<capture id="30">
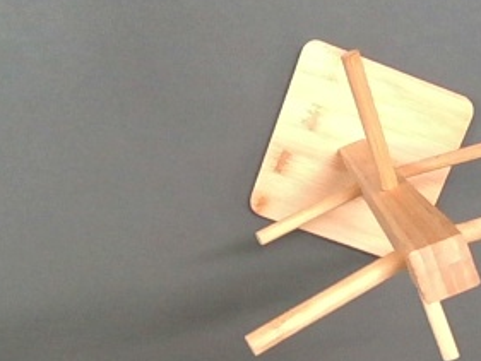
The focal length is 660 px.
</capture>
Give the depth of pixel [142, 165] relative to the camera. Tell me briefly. That's 618 mm.
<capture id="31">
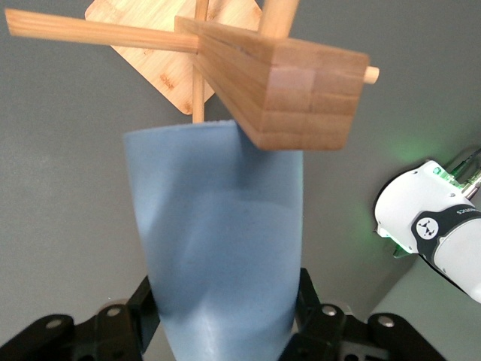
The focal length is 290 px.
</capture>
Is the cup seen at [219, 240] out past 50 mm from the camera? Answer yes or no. Yes.
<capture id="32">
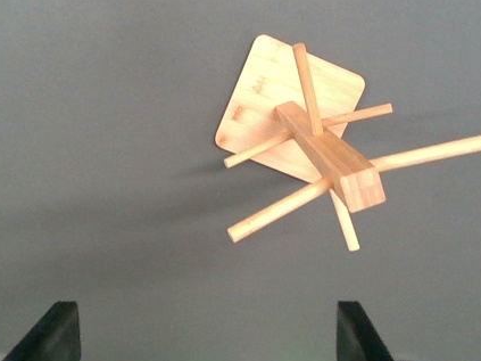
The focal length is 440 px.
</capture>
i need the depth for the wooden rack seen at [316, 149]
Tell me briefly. Close to 356 mm.
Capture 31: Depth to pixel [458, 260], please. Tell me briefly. Looks like 436 mm.
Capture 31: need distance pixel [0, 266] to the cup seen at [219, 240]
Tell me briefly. Best guess: 508 mm.
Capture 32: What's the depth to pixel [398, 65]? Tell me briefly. Roughly 599 mm from the viewpoint.
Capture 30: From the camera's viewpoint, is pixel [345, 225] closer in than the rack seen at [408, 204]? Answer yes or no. No.
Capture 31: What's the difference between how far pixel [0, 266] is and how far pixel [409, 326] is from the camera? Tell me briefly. Roughly 343 mm.
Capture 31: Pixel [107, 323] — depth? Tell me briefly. It's about 106 mm away.
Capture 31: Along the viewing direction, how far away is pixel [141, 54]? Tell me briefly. Estimated at 344 mm.
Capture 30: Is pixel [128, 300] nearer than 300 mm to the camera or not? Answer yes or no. No.
